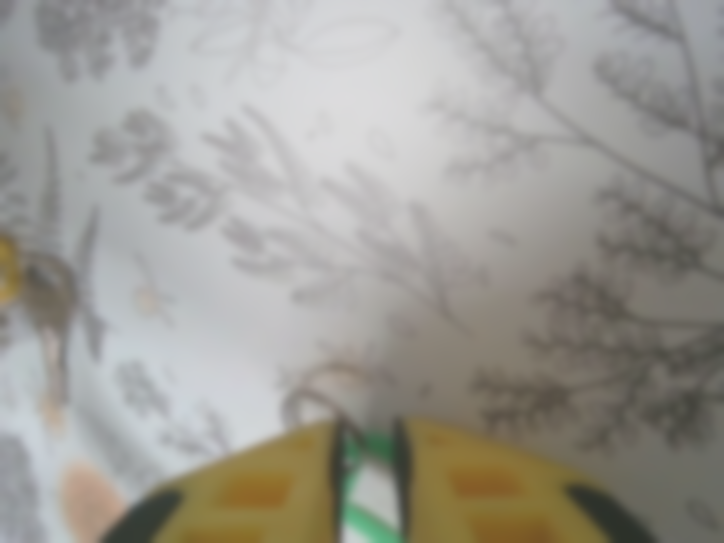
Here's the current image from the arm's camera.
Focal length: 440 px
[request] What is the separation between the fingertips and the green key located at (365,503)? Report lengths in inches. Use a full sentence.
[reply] Right now, the green key located at (365,503) is 0.9 in from the gripper tips.
